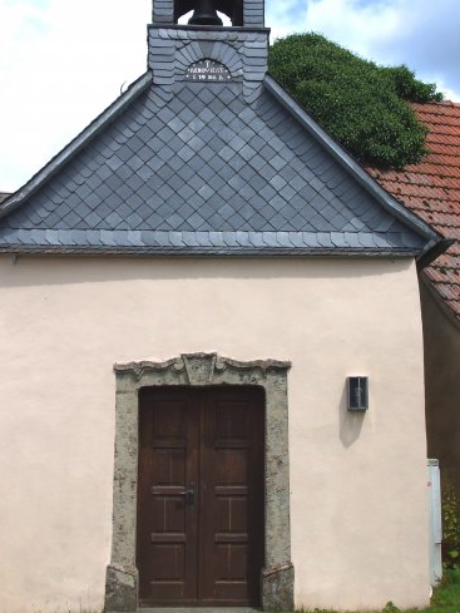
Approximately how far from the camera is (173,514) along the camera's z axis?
10.8 metres

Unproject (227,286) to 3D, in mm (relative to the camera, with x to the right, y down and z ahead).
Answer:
(-26, -212, 10914)

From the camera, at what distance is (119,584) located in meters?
10.4

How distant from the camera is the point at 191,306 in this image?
35.7ft

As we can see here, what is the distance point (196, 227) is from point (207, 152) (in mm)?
962

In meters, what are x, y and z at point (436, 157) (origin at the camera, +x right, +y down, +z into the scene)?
(3.41, -2.45, 16.95)

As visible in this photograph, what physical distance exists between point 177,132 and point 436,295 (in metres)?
4.42

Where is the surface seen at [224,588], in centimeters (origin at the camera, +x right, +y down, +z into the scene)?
(-5, 287, 1075)

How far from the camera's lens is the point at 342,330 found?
11.0 meters

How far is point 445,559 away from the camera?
13.1 meters

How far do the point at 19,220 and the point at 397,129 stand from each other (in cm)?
743

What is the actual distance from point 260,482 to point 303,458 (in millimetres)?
525

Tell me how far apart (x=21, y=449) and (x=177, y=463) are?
1.60 m

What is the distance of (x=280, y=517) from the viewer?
10.7m

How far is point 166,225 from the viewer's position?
11.0 m

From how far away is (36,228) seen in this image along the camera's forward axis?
426 inches

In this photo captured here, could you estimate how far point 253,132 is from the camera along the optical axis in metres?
11.5

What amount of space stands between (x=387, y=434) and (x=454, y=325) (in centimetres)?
318
